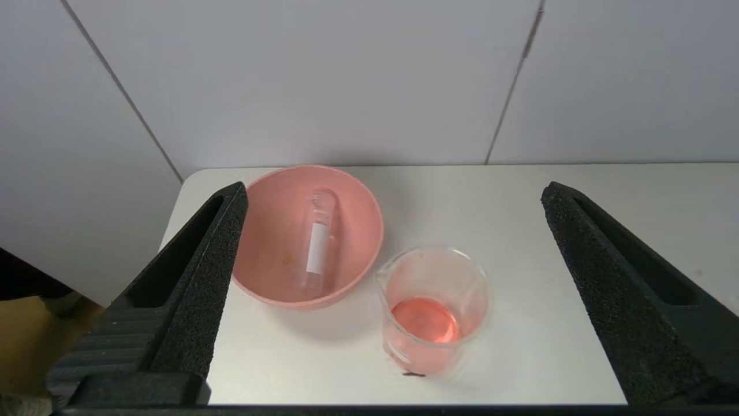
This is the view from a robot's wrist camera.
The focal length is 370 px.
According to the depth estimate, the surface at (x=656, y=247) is 40.3 cm from the camera.
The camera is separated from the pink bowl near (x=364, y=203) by 37.3 cm.
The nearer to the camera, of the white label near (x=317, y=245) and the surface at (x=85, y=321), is the white label near (x=317, y=245).
